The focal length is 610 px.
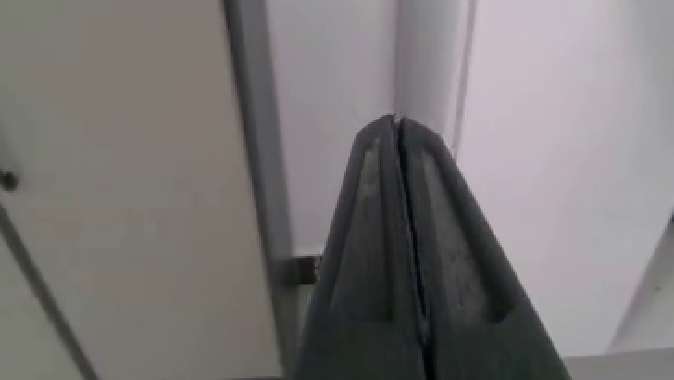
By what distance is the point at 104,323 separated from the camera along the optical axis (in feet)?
1.612

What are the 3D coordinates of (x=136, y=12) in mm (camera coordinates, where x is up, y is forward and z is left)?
(92, 310, 104)

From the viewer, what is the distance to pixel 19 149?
365 millimetres

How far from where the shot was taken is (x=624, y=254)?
465 mm

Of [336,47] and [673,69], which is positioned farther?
[336,47]

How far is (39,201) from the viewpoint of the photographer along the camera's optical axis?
1.293ft

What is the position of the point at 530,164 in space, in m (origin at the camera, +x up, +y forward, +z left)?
(0.017, 0.395, -0.128)

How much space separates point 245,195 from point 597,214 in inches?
9.86

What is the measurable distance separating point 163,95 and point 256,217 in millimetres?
113

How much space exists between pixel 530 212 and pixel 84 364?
39.5 centimetres

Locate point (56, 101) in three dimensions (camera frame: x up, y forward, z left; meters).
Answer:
(0.051, 0.344, 0.160)

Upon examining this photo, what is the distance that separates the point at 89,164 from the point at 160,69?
8.6 centimetres

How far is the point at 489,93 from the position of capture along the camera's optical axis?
35.4cm

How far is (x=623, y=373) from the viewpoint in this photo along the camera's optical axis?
0.632 metres

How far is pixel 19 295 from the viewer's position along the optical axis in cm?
45.8

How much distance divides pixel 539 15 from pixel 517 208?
0.149m

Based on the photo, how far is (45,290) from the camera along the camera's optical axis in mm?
455

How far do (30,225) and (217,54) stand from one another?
0.616ft

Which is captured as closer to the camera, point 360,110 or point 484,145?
point 484,145

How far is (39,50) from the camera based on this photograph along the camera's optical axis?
32.2cm

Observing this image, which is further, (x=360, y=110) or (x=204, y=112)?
(x=360, y=110)
